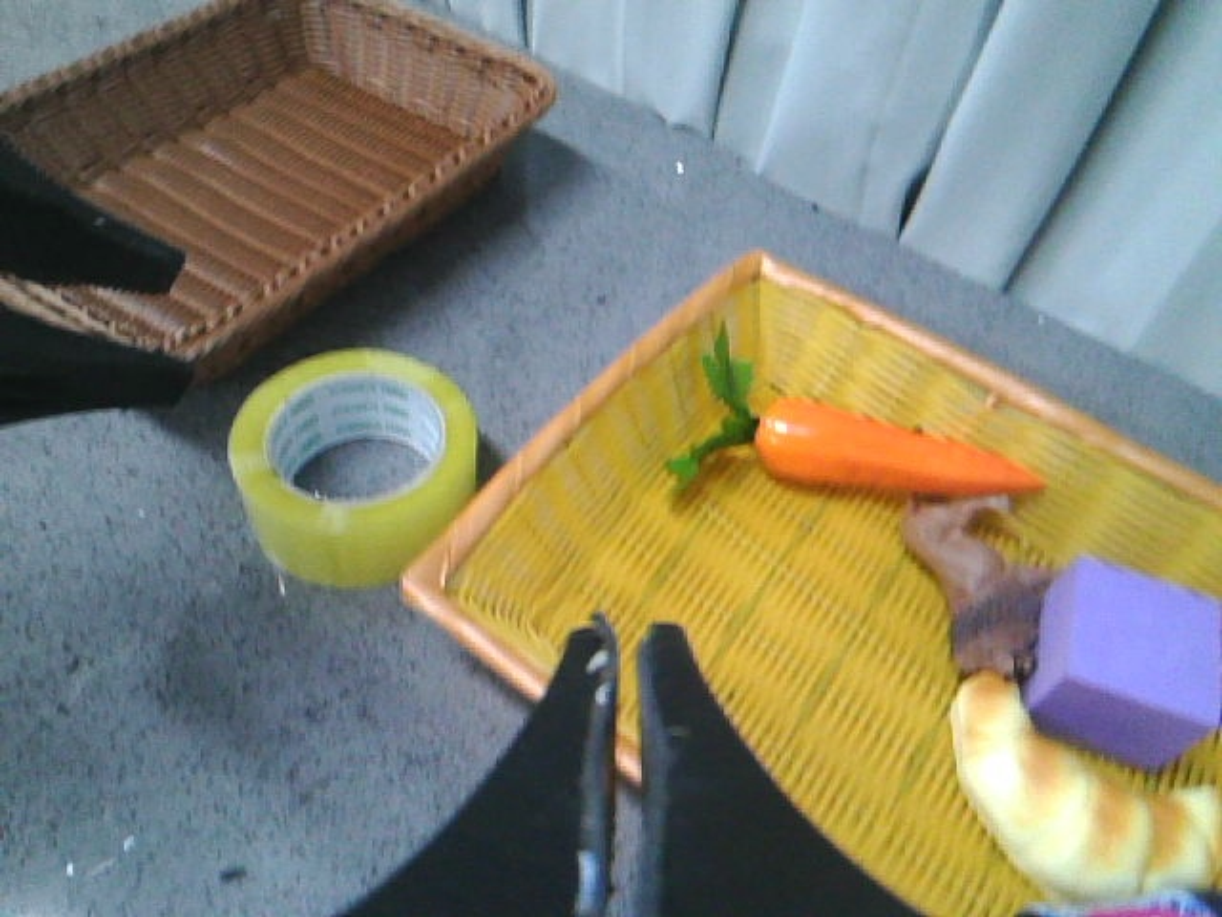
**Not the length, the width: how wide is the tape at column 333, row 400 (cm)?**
10.6 cm.

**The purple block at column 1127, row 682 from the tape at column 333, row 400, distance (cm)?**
37.6 cm.

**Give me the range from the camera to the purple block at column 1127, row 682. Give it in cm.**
37.5 cm.

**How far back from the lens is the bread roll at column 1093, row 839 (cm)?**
35.2 cm.

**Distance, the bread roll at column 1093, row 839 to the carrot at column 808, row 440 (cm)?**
20.5 cm.

